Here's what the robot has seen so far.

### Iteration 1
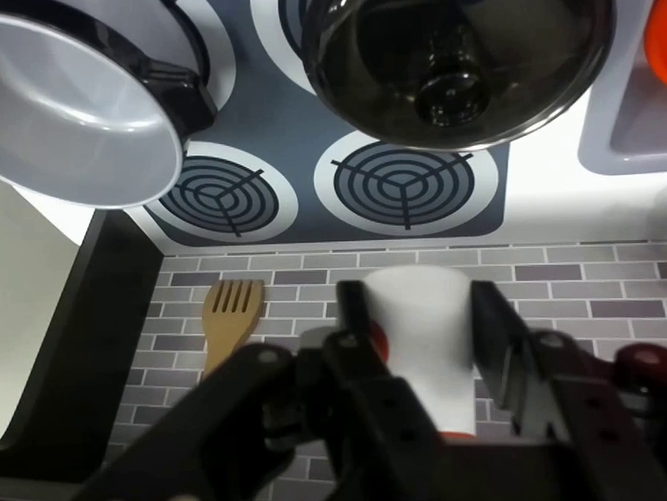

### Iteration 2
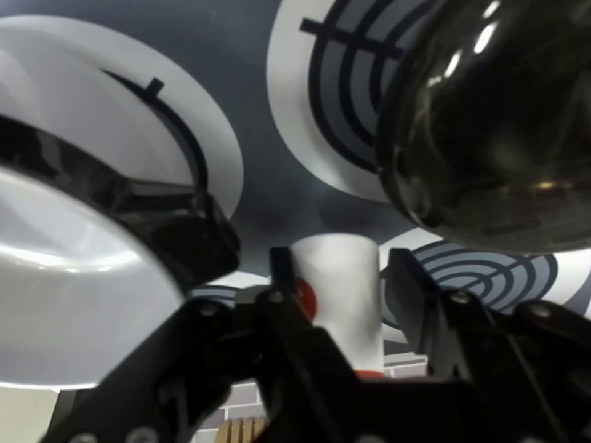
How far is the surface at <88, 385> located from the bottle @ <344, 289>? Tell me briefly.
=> My estimate is 114 mm.
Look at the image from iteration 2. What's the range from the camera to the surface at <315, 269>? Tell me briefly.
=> I'd estimate 166 mm.
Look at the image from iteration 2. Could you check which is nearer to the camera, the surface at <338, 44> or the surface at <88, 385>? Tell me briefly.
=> The surface at <338, 44>.
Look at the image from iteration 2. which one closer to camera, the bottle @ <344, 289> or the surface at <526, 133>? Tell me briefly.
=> The surface at <526, 133> is in front.
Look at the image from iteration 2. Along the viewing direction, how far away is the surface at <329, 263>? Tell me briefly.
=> Roughly 166 mm.
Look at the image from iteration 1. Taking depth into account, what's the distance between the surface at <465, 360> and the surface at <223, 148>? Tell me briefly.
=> About 234 mm, straight-line.
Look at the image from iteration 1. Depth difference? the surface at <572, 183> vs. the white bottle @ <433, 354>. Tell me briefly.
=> 182 mm, approximately.
